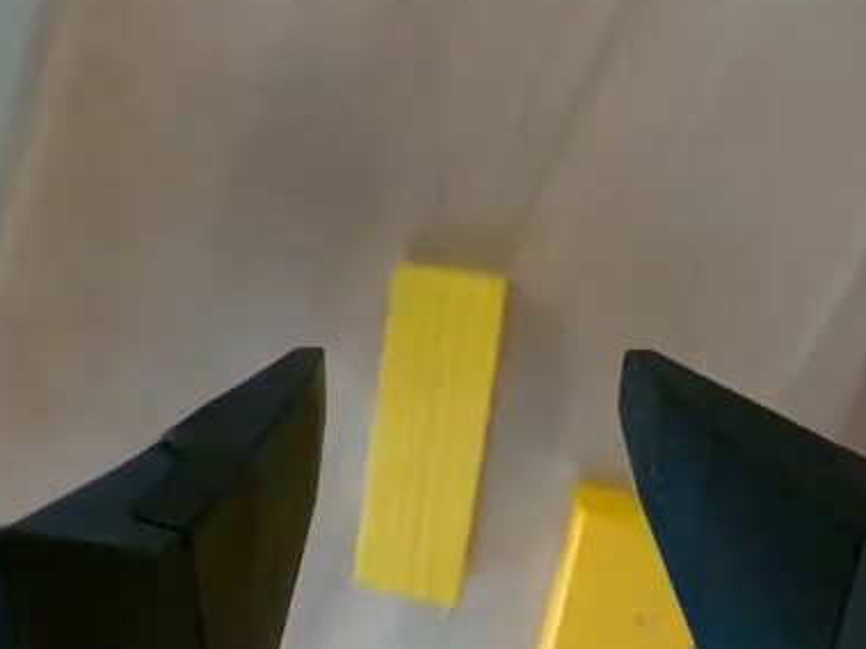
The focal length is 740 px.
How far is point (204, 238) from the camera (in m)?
0.175
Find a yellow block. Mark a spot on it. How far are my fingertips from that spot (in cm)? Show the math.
Where the fingertips would meet: at (487, 387), depth: about 11.0 cm
Yellow block: at (446, 300), depth: about 15.5 cm
Forward = object depth - fingertip depth = 15.5 - 11.0 = 4.5 cm
Right of the fingertips: about -0.4 cm
Down from the fingertips: about -1.0 cm
Total distance = sqrt(forward^2 + right^2 + down^2) = sqrt(4.5^2 + (-0.4)^2 + (-1.0)^2) = 4.6 cm
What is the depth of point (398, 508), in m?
0.162
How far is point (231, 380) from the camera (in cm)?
17.8
